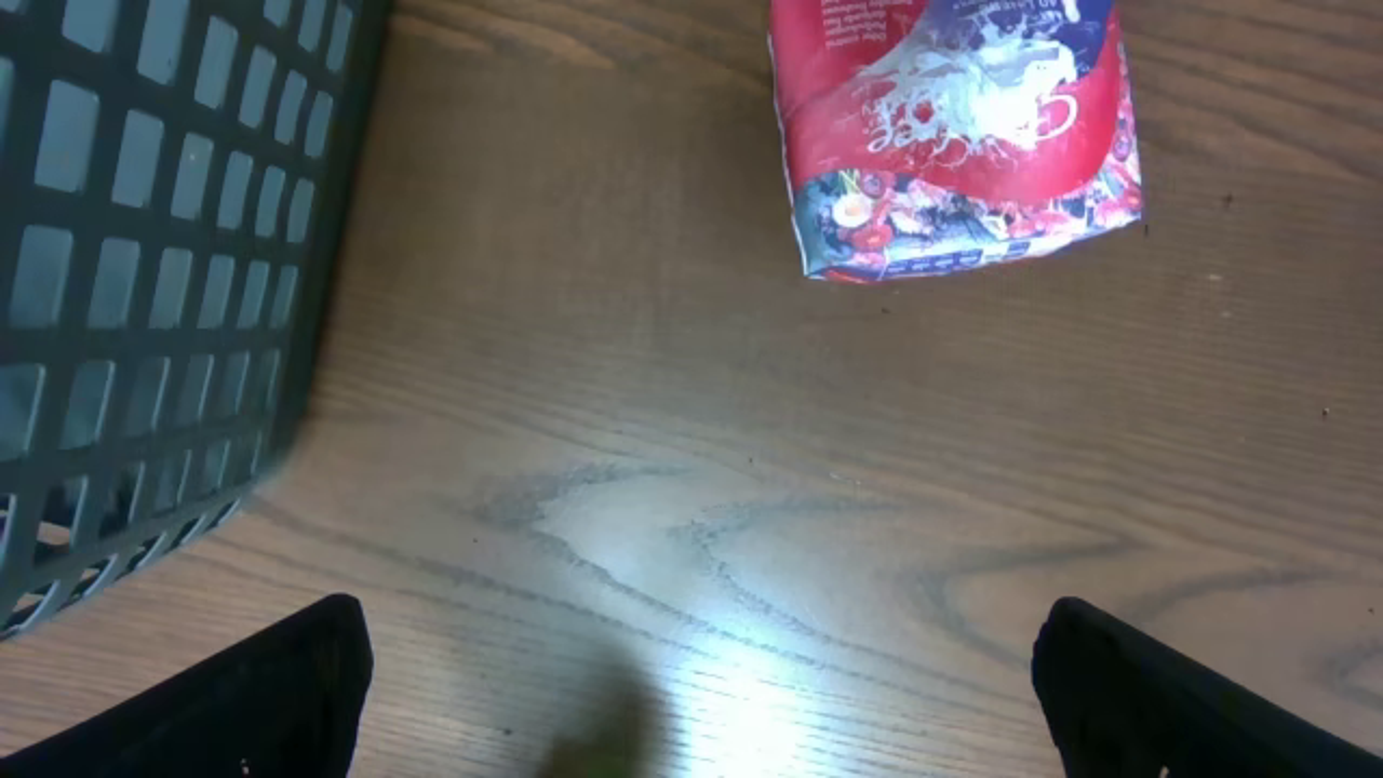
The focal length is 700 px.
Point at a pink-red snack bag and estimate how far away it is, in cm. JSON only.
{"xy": [958, 104], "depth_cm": 26.2}
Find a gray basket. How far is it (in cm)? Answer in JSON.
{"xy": [184, 104], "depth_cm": 21.1}
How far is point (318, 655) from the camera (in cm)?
8.8
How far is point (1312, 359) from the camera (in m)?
0.319
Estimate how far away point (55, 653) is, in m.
0.366
